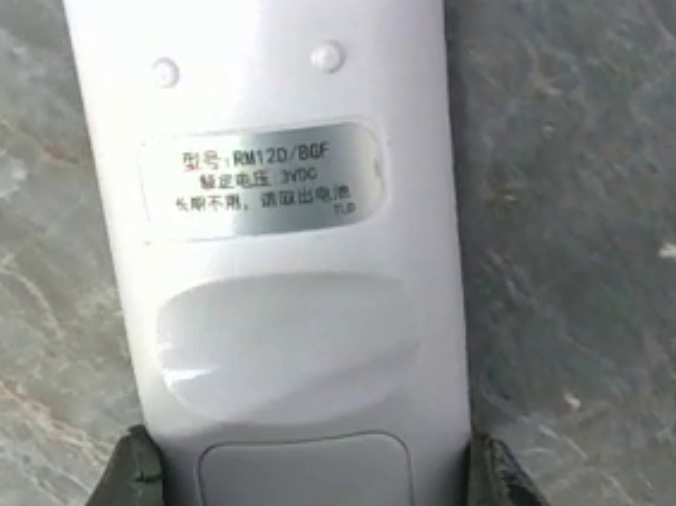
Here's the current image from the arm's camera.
Point [15, 20] is at a depth of 5.4 inches.
Seen from the camera, point [595, 430] lies at a depth of 6.0 inches.
From the look of it, point [392, 180] is 4.8 inches from the camera.
In camera coordinates, point [665, 17] has a depth of 5.3 inches.
